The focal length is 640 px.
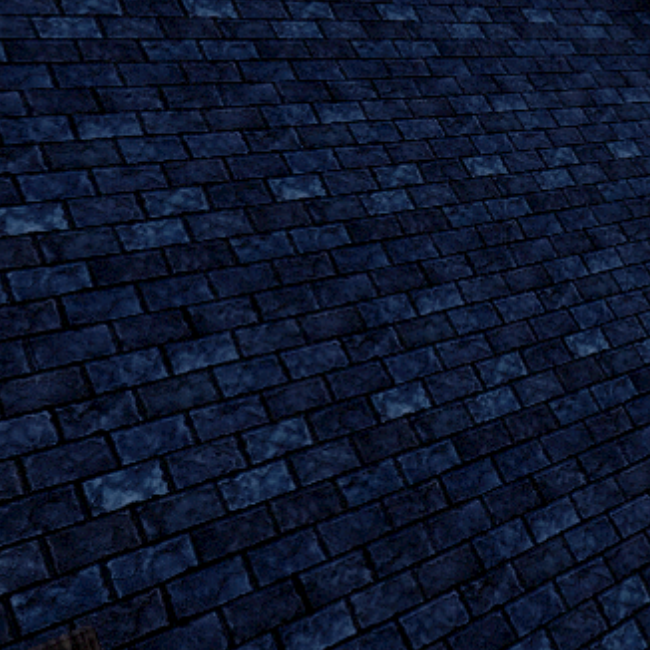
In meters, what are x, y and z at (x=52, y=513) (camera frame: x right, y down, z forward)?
(-1.16, 0.82, 2.75)

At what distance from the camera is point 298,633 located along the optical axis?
2721mm

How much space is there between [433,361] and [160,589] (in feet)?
6.38

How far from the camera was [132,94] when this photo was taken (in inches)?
163

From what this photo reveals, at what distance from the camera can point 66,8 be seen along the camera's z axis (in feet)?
14.3

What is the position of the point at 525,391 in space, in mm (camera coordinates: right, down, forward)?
(1232, 417, 3805)

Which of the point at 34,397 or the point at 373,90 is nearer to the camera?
the point at 34,397

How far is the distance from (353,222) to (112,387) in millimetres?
1810

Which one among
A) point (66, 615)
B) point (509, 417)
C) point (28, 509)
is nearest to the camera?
point (66, 615)

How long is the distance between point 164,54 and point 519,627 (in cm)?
398

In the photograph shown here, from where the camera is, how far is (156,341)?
332 centimetres

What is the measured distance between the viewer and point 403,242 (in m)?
4.16

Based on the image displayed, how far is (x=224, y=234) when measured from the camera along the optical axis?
3.79 m

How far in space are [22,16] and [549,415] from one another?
3.87 meters

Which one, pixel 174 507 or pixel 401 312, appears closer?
pixel 174 507

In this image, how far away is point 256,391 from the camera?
131 inches

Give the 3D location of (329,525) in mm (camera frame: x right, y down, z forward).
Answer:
(26, 992, 3033)

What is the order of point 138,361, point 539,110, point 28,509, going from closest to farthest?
point 28,509, point 138,361, point 539,110

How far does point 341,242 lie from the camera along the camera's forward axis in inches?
158

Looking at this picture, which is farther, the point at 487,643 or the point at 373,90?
the point at 373,90

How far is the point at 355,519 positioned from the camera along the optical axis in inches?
121

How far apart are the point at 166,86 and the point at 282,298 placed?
61.5 inches

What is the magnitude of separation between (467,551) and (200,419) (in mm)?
1524
